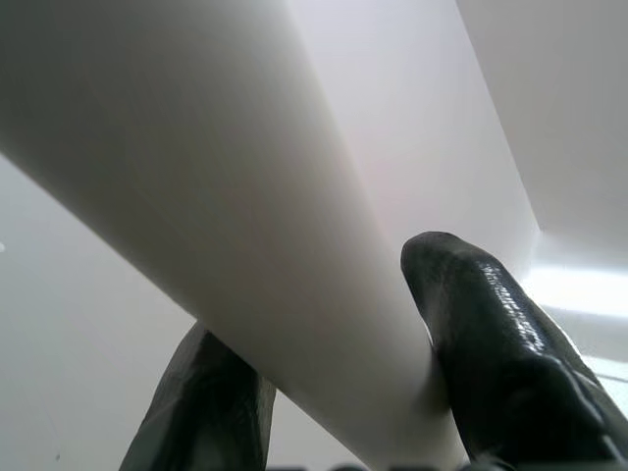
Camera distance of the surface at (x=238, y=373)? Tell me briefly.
Looks like 2.5 inches.

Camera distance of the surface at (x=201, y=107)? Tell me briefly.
Looks like 2.2 inches.

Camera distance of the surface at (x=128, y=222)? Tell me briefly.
Looks like 2.5 inches.

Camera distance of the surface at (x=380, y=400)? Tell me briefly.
Looks like 2.6 inches.

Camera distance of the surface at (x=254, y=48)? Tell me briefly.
Looks like 2.3 inches.

